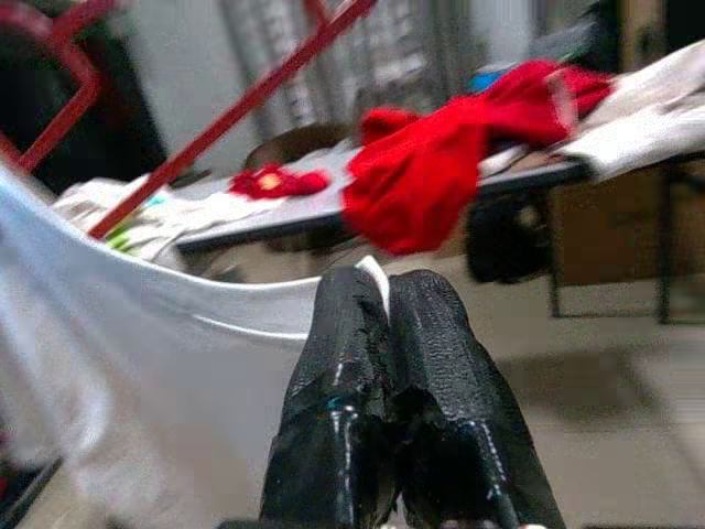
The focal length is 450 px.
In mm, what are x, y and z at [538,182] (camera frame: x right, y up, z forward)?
(269, 109, 641)

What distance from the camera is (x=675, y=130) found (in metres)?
0.55

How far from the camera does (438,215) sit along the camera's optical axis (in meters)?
0.67

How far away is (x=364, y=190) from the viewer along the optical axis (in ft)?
2.33

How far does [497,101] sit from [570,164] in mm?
166

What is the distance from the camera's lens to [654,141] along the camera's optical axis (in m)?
0.55

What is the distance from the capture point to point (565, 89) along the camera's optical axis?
673 millimetres

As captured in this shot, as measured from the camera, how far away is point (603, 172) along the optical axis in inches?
22.09

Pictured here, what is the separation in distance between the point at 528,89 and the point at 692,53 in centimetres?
25.8

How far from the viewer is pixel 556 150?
646 millimetres

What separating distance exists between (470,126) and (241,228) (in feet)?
1.34

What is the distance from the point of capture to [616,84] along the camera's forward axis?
753 mm

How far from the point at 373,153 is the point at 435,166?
0.411 feet

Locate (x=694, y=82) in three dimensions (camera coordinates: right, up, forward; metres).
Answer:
(0.519, 0.266, 0.672)

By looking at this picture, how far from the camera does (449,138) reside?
664mm

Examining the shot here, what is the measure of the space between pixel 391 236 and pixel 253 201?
36.3 centimetres

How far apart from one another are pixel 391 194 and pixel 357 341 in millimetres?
615

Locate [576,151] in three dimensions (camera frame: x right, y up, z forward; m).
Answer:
(0.306, 0.145, 0.603)
